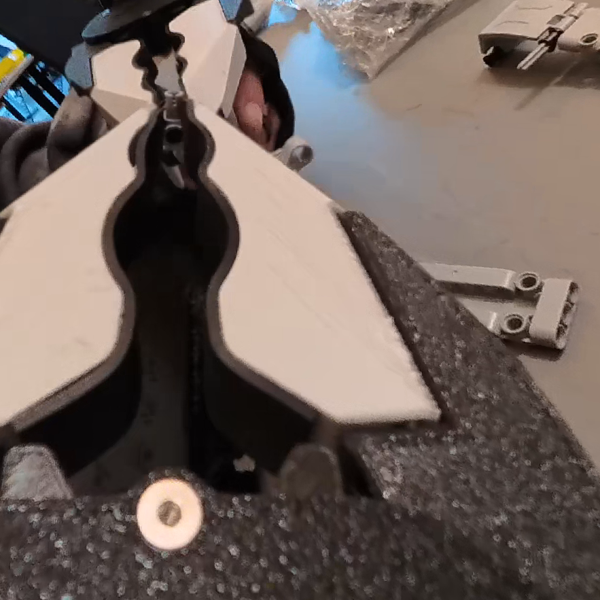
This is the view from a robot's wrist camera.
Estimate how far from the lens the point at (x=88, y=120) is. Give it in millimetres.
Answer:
~323 millimetres
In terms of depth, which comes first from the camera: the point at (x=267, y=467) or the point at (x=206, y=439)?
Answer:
The point at (x=267, y=467)
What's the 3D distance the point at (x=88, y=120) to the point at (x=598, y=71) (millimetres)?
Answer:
~272 millimetres
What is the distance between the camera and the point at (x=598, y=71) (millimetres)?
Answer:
~250 millimetres
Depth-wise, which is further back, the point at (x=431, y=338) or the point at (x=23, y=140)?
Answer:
The point at (x=23, y=140)
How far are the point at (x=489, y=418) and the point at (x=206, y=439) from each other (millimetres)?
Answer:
~177 millimetres
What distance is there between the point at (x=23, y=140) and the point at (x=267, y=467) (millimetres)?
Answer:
~417 millimetres
